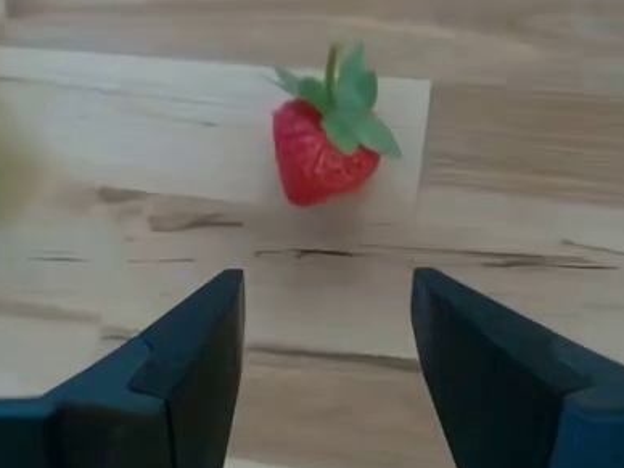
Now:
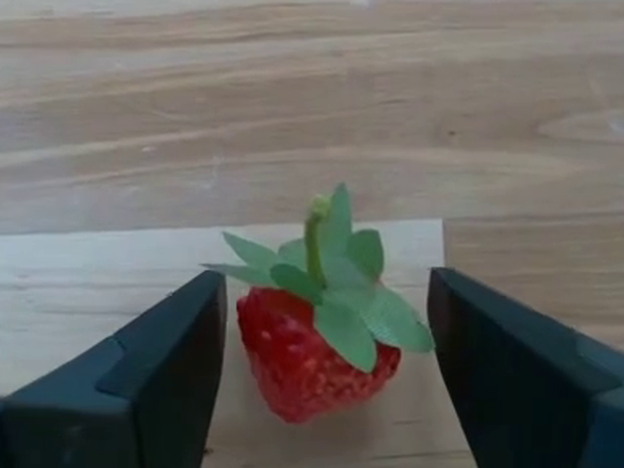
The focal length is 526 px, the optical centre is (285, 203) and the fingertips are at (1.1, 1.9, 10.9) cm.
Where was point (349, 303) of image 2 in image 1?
[348, 120]
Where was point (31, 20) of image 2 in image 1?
out of view
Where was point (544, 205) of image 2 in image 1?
[511, 80]
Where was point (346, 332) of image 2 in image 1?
[342, 134]
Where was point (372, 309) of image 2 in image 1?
[363, 127]
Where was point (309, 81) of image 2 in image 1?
out of view
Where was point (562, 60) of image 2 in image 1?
out of view
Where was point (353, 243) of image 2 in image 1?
[360, 79]
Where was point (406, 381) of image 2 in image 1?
[384, 195]
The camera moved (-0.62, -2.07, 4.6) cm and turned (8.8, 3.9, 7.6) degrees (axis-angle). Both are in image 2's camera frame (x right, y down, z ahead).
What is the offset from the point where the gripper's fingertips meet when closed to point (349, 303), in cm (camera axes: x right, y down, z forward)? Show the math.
In image 1: (348, 120)
Lens distortion: small
Without the rotation = (348, 120) rotated by (-8.8, -3.9, -7.6) degrees = (305, 196)
Shift in y = 196 − 303 = -107 px
Pixels from centre = 196 − 203 = -7 px
Depth = (focal length × move down − pixels from centre × move ahead) / shift = (526 × (-2.07) − (-7) × 4.6) / (-107) = (-1088.82 − (-32.2)) / (-107) = -1056.62 / (-107) = 9.9 cm
Right of the camera = (x − centre x) × depth / focal length = (349 − 285) × 9.9 / 526 = 1.2 cm
Down from the camera = (y − centre y) × depth / focal length = (303 − 203) × 9.9 / 526 = 1.9 cm
Offset = (right, down, depth) − fingertips = (1.2, 1.9, 9.9) − (1.1, 1.9, 10.9) = (0.1, 0.0, -1.0) cm
Would closing now pinch that exact spot? yes
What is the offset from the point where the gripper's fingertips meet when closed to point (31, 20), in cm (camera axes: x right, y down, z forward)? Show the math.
In image 1: out of view, so can't triangulate
Depth ≈ 13.1 cm
Right of the camera = (x − centre x) × depth / focal length = (31 − 285) × 13.1 / 526 = -6.3 cm
Down from the camera = (y − centre y) × depth / focal length = (20 − 203) × 13.1 / 526 = -4.6 cm
Offset = (right, down, depth) − fingertips = (-6.3, -4.6, 13.1) − (1.1, 1.9, 10.9) = (-7.4, -6.5, 2.2) cm
Would closing now pinch that exact spot? no
